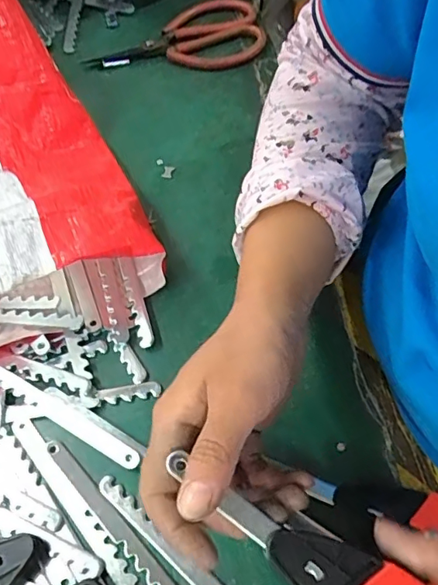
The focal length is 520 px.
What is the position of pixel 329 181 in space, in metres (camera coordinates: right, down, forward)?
(0.067, -0.067, 0.318)

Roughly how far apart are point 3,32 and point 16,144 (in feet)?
0.277

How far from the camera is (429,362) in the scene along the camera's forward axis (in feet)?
0.951

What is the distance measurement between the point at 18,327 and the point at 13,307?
1.6cm

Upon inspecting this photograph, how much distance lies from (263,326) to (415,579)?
0.463 ft

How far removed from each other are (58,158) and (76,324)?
165 mm

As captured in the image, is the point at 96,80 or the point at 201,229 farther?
the point at 96,80

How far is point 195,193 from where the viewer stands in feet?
1.542

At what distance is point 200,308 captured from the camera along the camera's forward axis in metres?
0.411

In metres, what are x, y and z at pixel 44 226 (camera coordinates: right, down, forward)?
(-0.124, -0.047, 0.377)

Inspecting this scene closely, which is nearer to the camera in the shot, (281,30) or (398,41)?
(398,41)

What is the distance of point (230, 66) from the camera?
54.0cm

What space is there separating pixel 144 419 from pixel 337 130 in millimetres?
234

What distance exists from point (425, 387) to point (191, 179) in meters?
0.281

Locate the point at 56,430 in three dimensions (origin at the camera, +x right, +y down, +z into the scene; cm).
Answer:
(-11.4, 9.7, 36.4)

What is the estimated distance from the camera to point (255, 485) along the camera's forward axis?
0.942 ft

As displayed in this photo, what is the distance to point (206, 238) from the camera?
44.3 centimetres

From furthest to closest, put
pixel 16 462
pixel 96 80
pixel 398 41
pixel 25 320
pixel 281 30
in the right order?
pixel 281 30, pixel 96 80, pixel 25 320, pixel 16 462, pixel 398 41

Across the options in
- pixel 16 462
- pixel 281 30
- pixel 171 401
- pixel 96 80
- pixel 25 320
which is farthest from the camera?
pixel 281 30

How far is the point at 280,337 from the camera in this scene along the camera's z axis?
0.273 metres

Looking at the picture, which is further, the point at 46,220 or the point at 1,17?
the point at 1,17

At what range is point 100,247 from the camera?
376 millimetres

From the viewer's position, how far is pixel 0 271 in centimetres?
34.9
